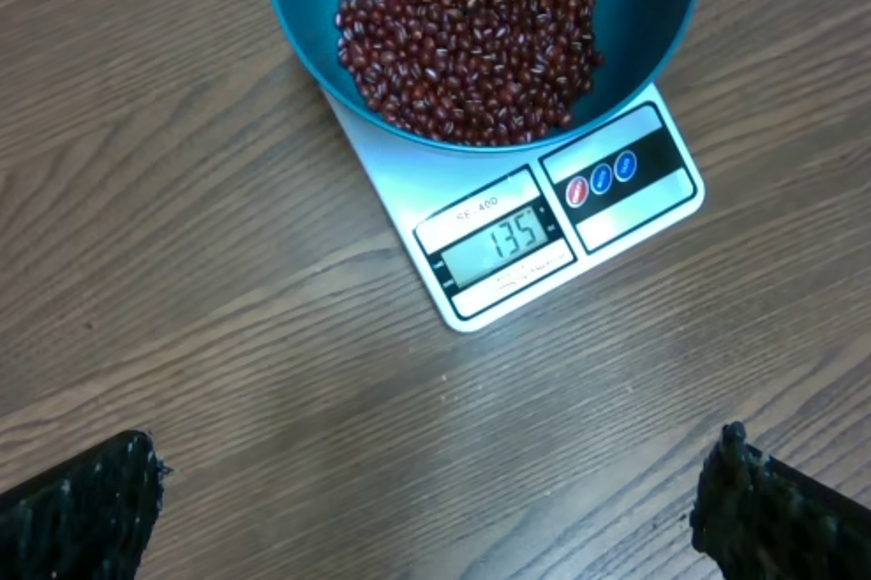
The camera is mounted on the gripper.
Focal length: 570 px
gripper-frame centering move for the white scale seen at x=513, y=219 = 38 mm right, 36 mm down.
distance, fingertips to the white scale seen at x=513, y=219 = 207 mm.
